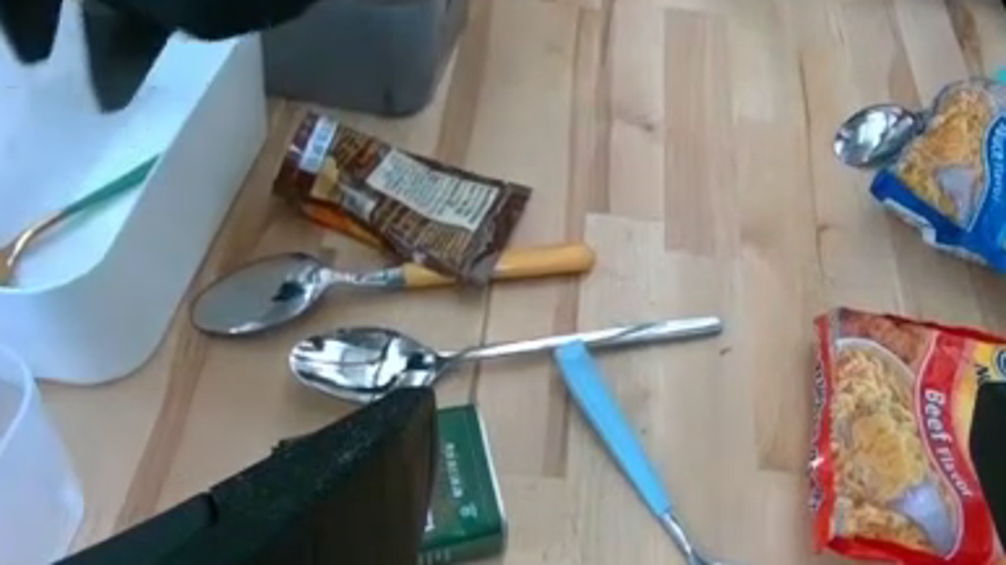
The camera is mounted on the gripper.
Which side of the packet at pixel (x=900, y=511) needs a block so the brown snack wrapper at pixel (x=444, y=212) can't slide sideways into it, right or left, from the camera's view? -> Left
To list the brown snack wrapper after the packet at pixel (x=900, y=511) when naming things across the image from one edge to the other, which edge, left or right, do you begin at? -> Right
